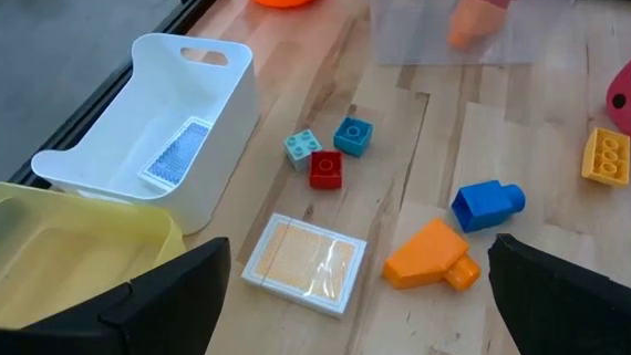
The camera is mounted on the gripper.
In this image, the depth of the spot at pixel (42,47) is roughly 156.5 centimeters.
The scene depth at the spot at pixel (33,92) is 157.0 centimeters.
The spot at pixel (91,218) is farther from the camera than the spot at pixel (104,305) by 26.1 centimeters.
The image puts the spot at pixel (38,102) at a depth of 159.4 centimeters.
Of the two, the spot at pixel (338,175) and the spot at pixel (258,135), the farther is the spot at pixel (258,135).
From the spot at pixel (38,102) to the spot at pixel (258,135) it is 167.0 centimeters.
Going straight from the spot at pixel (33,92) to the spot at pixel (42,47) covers 19.7 centimeters.
